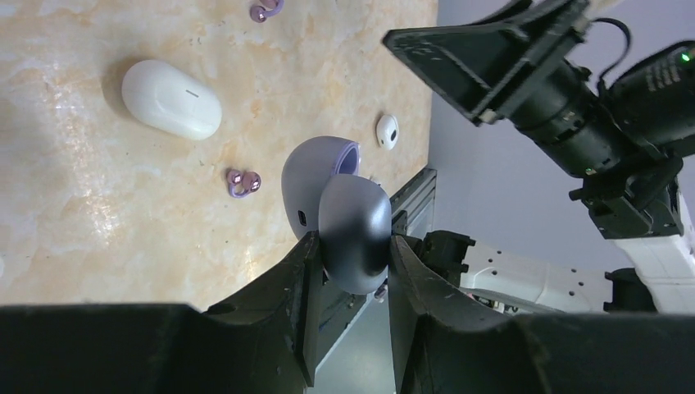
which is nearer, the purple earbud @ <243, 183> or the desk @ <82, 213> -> desk
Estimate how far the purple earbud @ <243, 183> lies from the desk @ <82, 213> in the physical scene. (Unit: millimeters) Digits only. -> 125
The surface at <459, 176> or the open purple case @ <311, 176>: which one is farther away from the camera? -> surface at <459, 176>
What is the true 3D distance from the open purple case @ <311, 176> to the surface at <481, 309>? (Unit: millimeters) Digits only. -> 83
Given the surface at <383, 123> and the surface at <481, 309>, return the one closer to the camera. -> surface at <481, 309>
